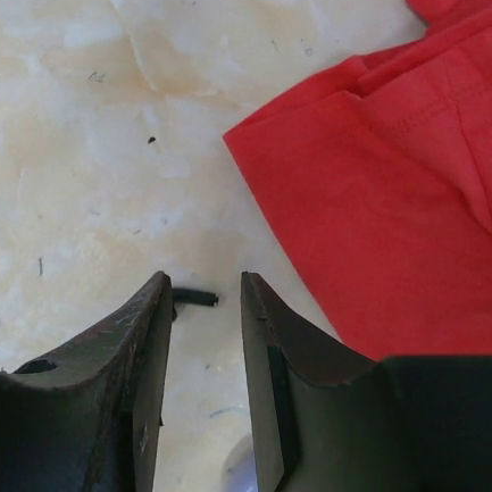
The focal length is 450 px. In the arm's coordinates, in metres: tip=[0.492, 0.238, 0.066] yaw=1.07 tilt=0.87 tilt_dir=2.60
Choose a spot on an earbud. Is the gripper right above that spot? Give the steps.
Earbud: pixel (196, 299)
Where the gripper would land: (204, 269)
Offset right in the image ≈ -0.003 m
Offset up in the image ≈ -0.013 m
Image right, in the arm's axes = (cos(yaw), sin(yaw)) = (cos(1.07), sin(1.07)) = (0.480, 0.877)
Image up, in the arm's axes = (-sin(yaw), cos(yaw)) = (-0.877, 0.480)
Move = offset right · image right + offset up · image up = -0.003 · (0.480, 0.877) + (-0.013) · (-0.877, 0.480) = (0.010, -0.009) m
New position = tip + move = (0.492, 0.238) + (0.010, -0.009) = (0.502, 0.229) m
Length of the move = √(0.010² + (-0.009)²) = 0.013 m
Lined up (within 0.02 m)? 0.013 < 0.02, so yes
